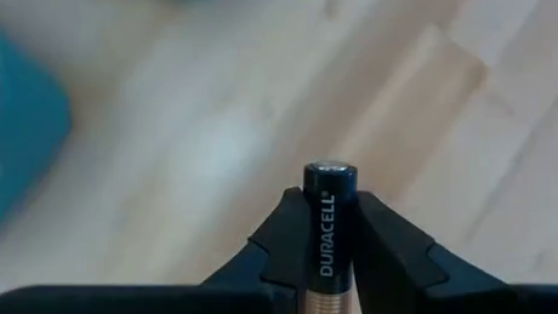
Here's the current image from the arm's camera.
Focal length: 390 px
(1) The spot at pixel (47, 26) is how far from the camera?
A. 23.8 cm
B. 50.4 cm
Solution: A.
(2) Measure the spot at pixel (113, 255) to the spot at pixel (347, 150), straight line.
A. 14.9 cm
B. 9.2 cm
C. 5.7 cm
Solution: A.
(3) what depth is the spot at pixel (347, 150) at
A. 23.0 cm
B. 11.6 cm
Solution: A.
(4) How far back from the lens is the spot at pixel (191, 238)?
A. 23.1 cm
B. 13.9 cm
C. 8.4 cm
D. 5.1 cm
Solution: A.
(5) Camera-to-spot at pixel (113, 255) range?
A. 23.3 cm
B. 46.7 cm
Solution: A.
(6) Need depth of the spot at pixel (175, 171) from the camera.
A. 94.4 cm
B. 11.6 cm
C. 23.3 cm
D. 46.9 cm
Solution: C.
